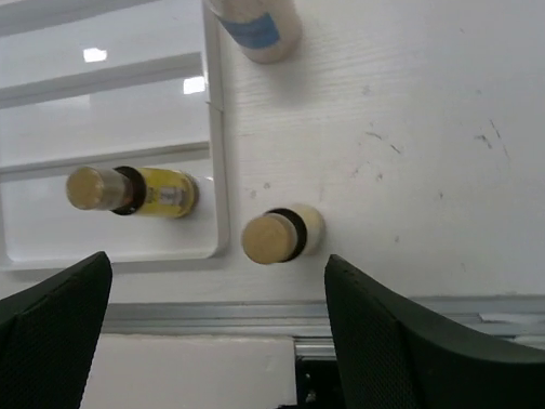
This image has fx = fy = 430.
How far must the fingertips go to be at the tray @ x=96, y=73 in cm? Tell me briefly.
Looks like 34.6cm.
Along the gripper's pointing direction, how far is the fingertip plane from the cap @ x=269, y=237 in cm? Tell me briefly.
Approximately 6.0cm.
I'm aiming for the cap @ x=269, y=237: left or right from here? Tell me briefly.
Right, that's it.
